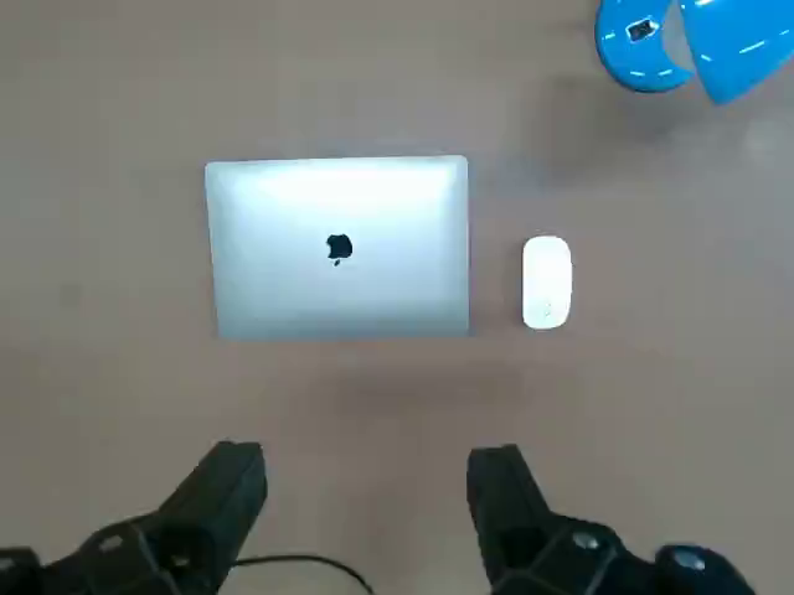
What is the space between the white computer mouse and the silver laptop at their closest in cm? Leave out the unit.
6
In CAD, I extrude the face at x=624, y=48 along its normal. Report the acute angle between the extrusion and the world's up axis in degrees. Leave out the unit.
18
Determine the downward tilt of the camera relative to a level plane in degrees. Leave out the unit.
81
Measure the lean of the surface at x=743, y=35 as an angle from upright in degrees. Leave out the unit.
70
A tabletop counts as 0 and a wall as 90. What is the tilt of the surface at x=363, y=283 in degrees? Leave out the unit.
1
